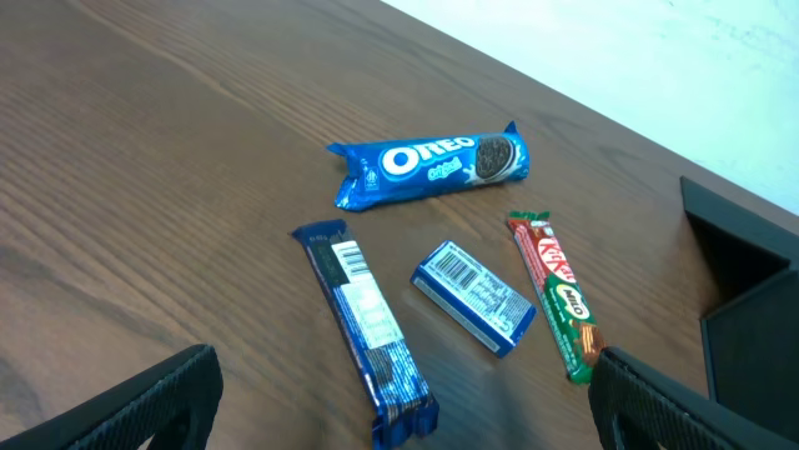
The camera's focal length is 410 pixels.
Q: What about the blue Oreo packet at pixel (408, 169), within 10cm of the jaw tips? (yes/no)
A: No.
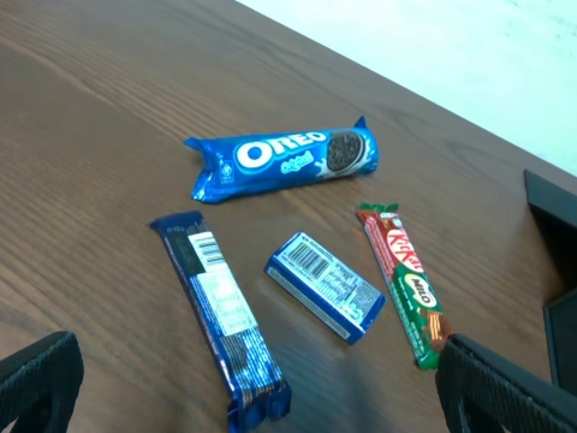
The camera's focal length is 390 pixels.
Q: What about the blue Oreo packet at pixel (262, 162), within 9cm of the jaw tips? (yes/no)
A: No.
